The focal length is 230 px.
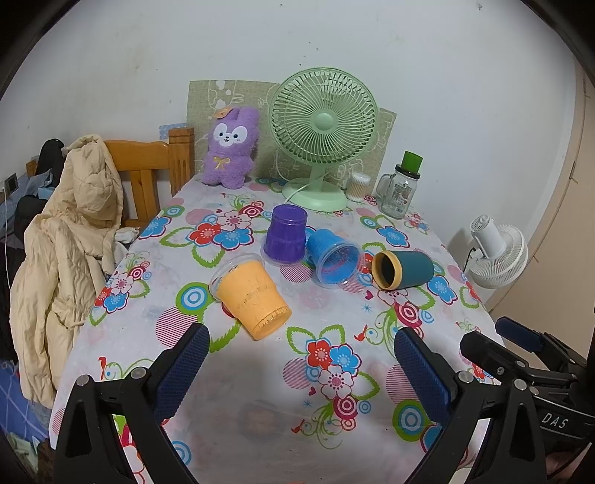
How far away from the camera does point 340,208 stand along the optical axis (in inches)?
22.09

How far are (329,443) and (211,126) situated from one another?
2.394 ft

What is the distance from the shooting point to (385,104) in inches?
20.20

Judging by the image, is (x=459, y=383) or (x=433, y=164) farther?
(x=433, y=164)

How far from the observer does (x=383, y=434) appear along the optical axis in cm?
18.2

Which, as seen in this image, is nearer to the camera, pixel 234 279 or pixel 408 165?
pixel 234 279

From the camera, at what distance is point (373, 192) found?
69.4 cm

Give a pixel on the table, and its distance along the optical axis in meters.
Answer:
(260, 372), 0.226 meters

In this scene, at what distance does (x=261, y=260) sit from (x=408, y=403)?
25.5 centimetres

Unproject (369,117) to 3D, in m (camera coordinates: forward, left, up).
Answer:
(0.373, -0.137, 0.281)

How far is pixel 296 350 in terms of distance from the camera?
0.256m

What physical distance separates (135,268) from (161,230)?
4.45 inches

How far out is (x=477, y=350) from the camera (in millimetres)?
105

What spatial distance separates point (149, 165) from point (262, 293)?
61.0cm

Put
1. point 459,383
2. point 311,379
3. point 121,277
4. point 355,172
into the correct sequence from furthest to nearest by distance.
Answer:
point 355,172, point 121,277, point 311,379, point 459,383

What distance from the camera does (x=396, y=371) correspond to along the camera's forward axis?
249 millimetres

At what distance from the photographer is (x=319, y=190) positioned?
574 millimetres

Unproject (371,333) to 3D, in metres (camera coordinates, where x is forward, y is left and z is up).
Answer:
(0.291, -0.098, -0.101)
